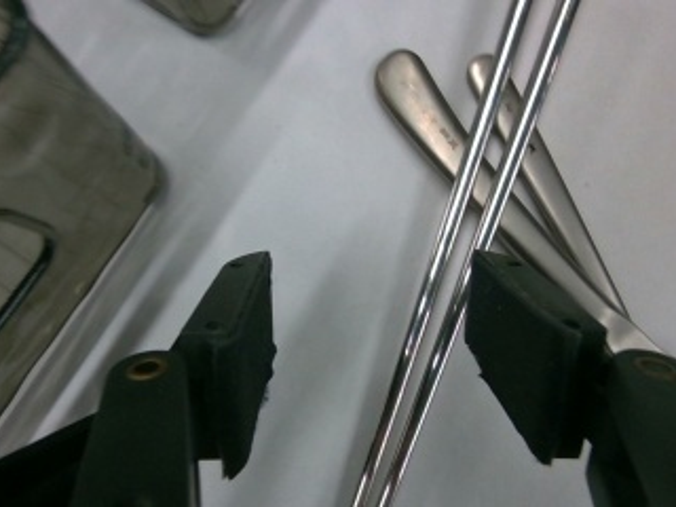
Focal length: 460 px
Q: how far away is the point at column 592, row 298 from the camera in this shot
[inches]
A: Approximately 5.4 inches.
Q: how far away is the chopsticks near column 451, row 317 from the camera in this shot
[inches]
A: Approximately 5.7 inches.
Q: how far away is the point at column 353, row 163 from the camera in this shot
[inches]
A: Approximately 6.0 inches.
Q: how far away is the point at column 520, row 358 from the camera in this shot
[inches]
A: Approximately 3.2 inches.
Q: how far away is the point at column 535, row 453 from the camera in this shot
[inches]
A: Approximately 3.0 inches.
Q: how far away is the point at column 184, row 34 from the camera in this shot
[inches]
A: Approximately 6.2 inches.
